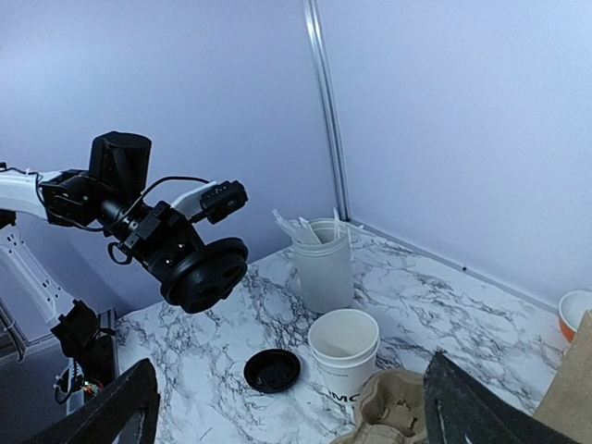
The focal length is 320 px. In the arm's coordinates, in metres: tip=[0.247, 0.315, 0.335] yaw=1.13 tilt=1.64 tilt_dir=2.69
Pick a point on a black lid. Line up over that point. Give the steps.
Black lid: pixel (272, 370)
Spot straight below the gripper: below the picture
Gap right in the picture ≈ -0.082 m
Gap up in the picture ≈ 0.290 m
Picture right, in the arm's axes = (cos(yaw), sin(yaw)) = (cos(1.13), sin(1.13)) = (0.427, 0.904)
Picture up, in the arm's axes = (-sin(yaw), cos(yaw)) = (-0.904, 0.427)
Move = gap right × picture right + gap up × picture up = -0.082 × (0.427, 0.904) + 0.290 × (-0.904, 0.427) = (-0.297, 0.050) m
New position = tip + move = (0.247, 0.315) + (-0.297, 0.050) = (-0.050, 0.365) m
Length of the move = √((-0.297)² + 0.050²) = 0.301 m
Lined up before the move (within 0.02 m)? 0.301 ≥ 0.02, so no
